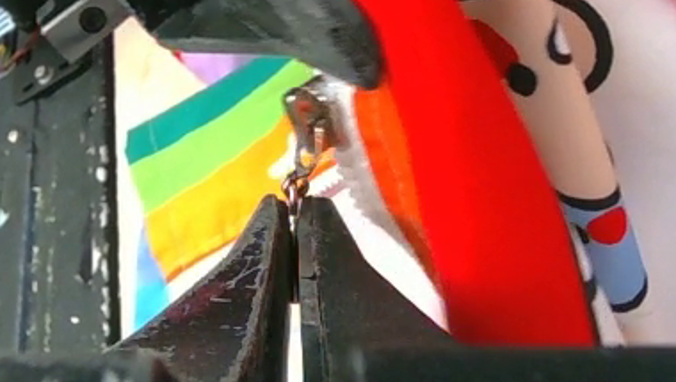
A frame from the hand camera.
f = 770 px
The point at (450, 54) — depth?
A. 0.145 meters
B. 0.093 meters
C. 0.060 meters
B. 0.093 meters
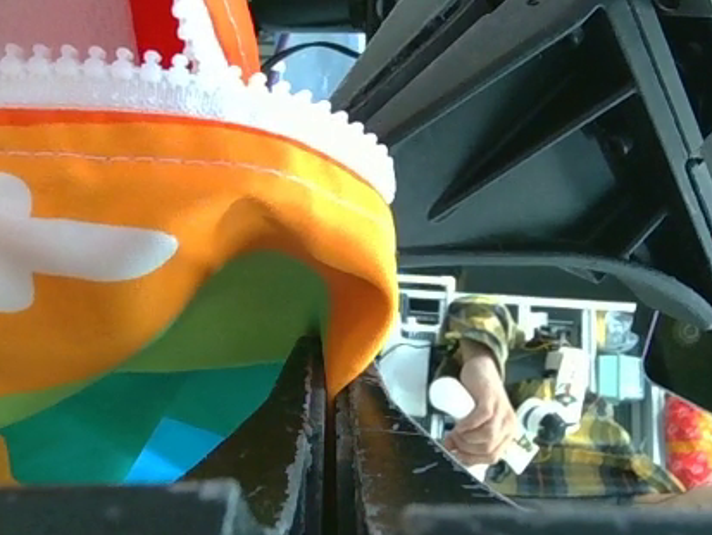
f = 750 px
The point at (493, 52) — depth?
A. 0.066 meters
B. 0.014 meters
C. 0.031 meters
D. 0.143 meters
D. 0.143 meters
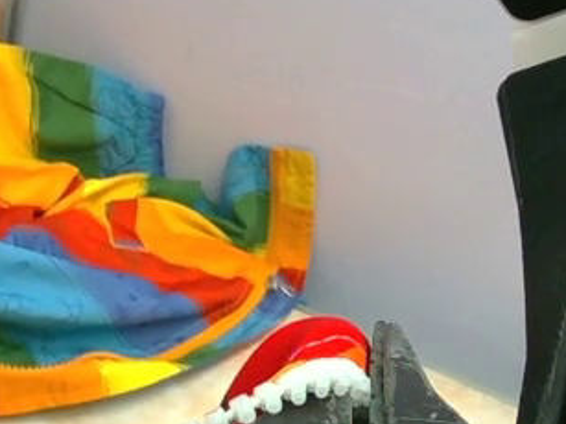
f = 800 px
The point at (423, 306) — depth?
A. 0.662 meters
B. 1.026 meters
A. 0.662 meters
